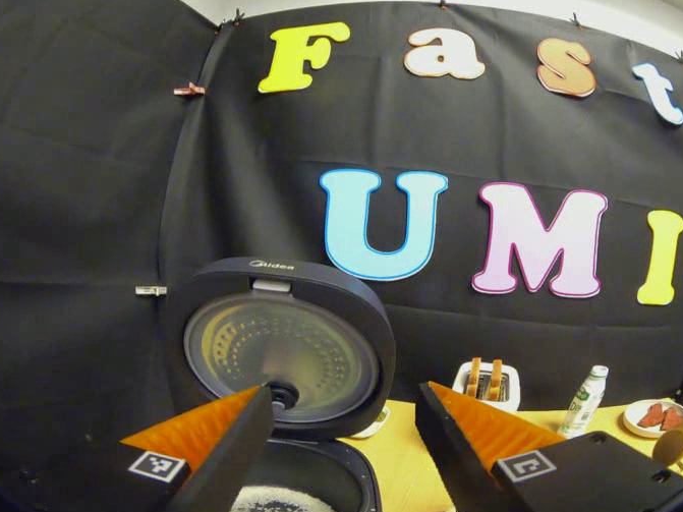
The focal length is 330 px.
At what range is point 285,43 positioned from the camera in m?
0.891

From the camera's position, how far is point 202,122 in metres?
0.943

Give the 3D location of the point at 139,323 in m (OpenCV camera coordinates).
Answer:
(-0.607, 0.239, 0.829)

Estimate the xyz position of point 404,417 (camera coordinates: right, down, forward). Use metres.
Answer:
(0.145, 0.433, 0.668)

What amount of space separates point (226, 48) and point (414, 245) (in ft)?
3.564

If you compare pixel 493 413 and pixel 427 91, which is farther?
pixel 427 91

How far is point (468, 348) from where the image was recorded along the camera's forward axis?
0.731 meters

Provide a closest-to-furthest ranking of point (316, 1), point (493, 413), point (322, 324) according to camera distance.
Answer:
1. point (493, 413)
2. point (322, 324)
3. point (316, 1)

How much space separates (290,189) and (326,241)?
19.6cm

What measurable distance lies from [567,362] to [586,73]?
944mm

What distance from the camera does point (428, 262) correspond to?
2.559ft

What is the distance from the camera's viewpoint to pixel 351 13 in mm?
837

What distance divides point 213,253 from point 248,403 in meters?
0.874

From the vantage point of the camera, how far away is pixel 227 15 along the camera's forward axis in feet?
3.179

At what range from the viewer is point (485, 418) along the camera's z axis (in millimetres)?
102

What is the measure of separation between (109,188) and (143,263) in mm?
271

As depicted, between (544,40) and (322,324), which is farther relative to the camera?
(544,40)

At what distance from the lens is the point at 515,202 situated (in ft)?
2.337

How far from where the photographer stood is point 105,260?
720 millimetres

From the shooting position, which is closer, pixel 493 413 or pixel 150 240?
pixel 493 413

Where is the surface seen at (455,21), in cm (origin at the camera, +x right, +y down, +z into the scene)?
(37.5, -86.5, 75.2)

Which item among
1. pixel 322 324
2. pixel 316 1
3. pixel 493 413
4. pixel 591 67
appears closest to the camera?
pixel 493 413

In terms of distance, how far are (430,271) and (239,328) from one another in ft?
1.876
